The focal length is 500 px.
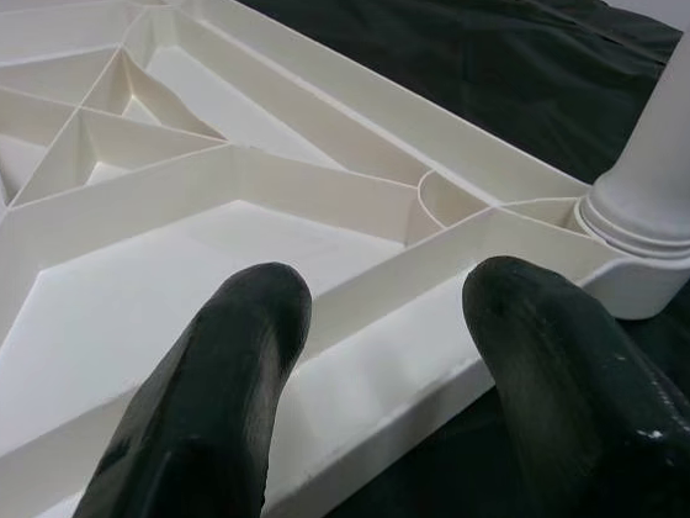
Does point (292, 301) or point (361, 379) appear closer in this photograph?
point (292, 301)

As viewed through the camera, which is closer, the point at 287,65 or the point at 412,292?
the point at 412,292

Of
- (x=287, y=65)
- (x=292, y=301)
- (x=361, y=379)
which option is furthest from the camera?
(x=287, y=65)

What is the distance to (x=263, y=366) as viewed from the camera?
0.225ft

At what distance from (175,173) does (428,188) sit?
0.369 feet

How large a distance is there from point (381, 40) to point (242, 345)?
428 millimetres

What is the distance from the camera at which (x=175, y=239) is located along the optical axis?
219 mm

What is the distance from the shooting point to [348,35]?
0.445 metres

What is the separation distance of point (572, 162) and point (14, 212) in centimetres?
27.4

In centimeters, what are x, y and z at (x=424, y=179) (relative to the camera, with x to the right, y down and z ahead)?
(3.5, -3.5, 22.1)

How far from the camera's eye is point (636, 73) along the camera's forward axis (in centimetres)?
42.2

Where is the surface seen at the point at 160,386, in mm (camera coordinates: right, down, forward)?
(-23, 16, 62)

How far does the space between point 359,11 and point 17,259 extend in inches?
16.65

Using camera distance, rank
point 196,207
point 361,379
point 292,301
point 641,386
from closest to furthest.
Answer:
point 641,386
point 292,301
point 361,379
point 196,207

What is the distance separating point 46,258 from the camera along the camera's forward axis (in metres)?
0.197

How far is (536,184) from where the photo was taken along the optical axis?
0.750 ft

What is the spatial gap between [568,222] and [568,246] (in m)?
0.018

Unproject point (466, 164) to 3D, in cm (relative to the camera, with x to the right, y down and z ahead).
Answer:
(6.2, -4.8, 25.7)

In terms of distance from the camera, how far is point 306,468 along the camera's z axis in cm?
12.5

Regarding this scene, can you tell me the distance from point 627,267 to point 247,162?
16.6cm

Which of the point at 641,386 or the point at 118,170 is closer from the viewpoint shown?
the point at 641,386

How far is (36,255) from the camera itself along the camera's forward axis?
194 mm

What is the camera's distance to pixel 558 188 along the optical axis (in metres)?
0.221
